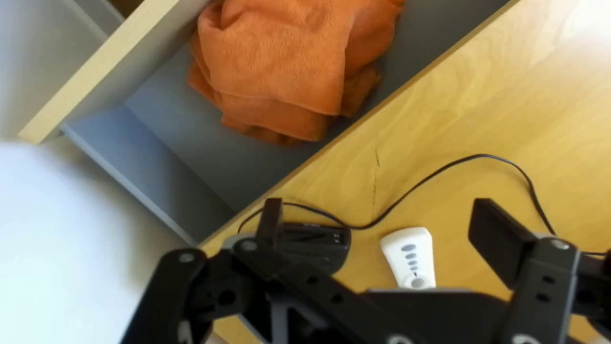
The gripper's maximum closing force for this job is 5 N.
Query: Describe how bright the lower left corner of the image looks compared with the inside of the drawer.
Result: The lower left corner looks much brighter than the inside of the drawer.
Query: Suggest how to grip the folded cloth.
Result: Pinch a raised fold and lift
Query: Looking at this photo, is the surface at (128, 226) or the surface at (454, 51) farther from where the picture was taken?
Result: The surface at (128, 226).
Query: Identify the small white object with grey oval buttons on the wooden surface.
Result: It looks like a small remote control.
Query: Where along the depth axis is the towel at (282, 61), counting from the camera?
Result: 19.8 inches.
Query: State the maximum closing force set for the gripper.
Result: 5 N
